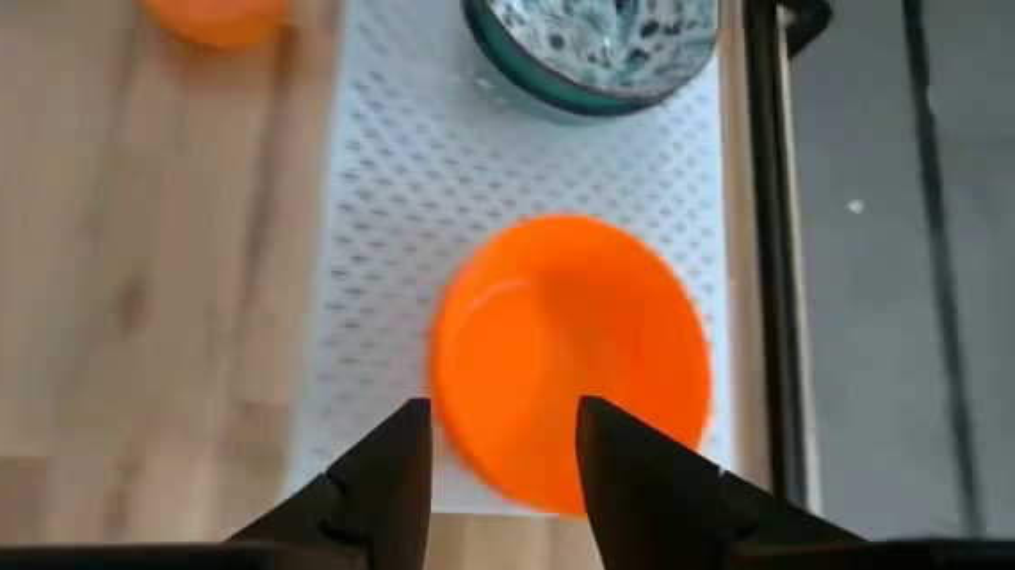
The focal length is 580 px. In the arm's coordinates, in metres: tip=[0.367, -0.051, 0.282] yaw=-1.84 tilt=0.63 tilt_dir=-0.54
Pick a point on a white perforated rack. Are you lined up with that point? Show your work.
White perforated rack: at (447, 168)
Spot straight below the gripper: (385, 453)
Gap right in the picture ≈ 0.015 m
Gap up in the picture ≈ 0.135 m
Picture right, in the arm's axes = (cos(yaw), sin(yaw)) = (cos(-1.84), sin(-1.84)) = (-0.266, -0.964)
Picture up, in the arm's axes = (-sin(yaw), cos(yaw)) = (0.964, -0.266)
Move = gap right × picture right + gap up × picture up = 0.015 × (-0.266, -0.964) + 0.135 × (0.964, -0.266) = (0.126, -0.050) m
Goal = tip + move = (0.367, -0.051) + (0.126, -0.050) = (0.493, -0.101) m
Distance to move = √(0.126² + (-0.050)²) = 0.136 m
Lined up (within 0.02 m)? 0.136 ≥ 0.02, so no
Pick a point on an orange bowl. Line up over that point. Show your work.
Orange bowl: at (565, 323)
Spot straight below the gripper: (385, 453)
Gap right in the picture ≈ 0.069 m
Gap up in the picture ≈ 0.057 m
Picture right, in the arm's axes = (cos(yaw), sin(yaw)) = (cos(-1.84), sin(-1.84)) = (-0.266, -0.964)
Picture up, in the arm's axes = (-sin(yaw), cos(yaw)) = (0.964, -0.266)
Move = gap right × picture right + gap up × picture up = 0.069 × (-0.266, -0.964) + 0.057 × (0.964, -0.266) = (0.037, -0.082) m
Goal = tip + move = (0.367, -0.051) + (0.037, -0.082) = (0.404, -0.133) m
Distance to move = √(0.037² + (-0.082)²) = 0.090 m
Lined up before the move (within 0.02 m)? 0.090 ≥ 0.02, so no
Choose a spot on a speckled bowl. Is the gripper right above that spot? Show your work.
Speckled bowl: at (597, 54)
Spot straight below the gripper: (385, 453)
Gap right in the picture ≈ 0.087 m
Gap up in the picture ≈ 0.193 m
Picture right, in the arm's axes = (cos(yaw), sin(yaw)) = (cos(-1.84), sin(-1.84)) = (-0.266, -0.964)
Picture up, in the arm's axes = (-sin(yaw), cos(yaw)) = (0.964, -0.266)
Move = gap right × picture right + gap up × picture up = 0.087 × (-0.266, -0.964) + 0.193 × (0.964, -0.266) = (0.163, -0.135) m
Goal = tip + move = (0.367, -0.051) + (0.163, -0.135) = (0.530, -0.186) m
Distance to move = √(0.163² + (-0.135)²) = 0.212 m
Lined up (within 0.02 m)? 0.212 ≥ 0.02, so no
